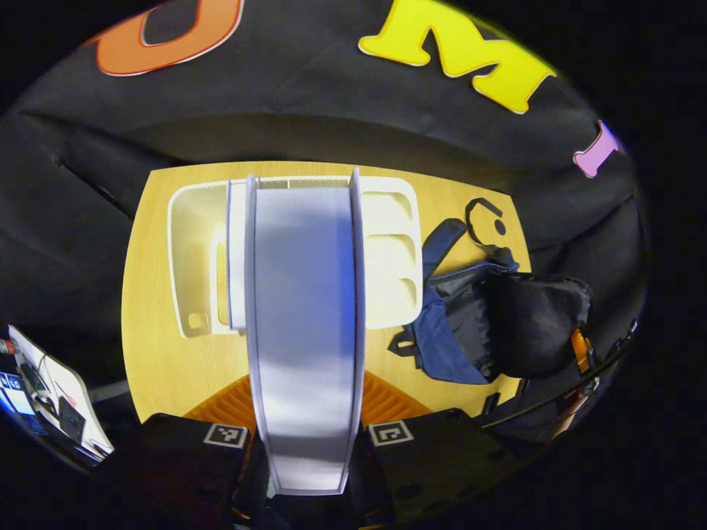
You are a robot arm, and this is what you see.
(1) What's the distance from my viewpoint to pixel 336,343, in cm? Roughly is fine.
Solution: It's 8 centimetres away.
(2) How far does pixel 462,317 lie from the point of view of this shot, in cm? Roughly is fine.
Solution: It's roughly 49 centimetres from the lens.
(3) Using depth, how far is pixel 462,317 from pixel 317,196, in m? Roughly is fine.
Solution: About 0.51 metres, straight-line.
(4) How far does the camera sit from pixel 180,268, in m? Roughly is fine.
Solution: The camera is 0.27 metres from pixel 180,268.
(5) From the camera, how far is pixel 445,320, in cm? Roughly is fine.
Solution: Maybe 46 centimetres.
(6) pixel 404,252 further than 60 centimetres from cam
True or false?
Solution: false
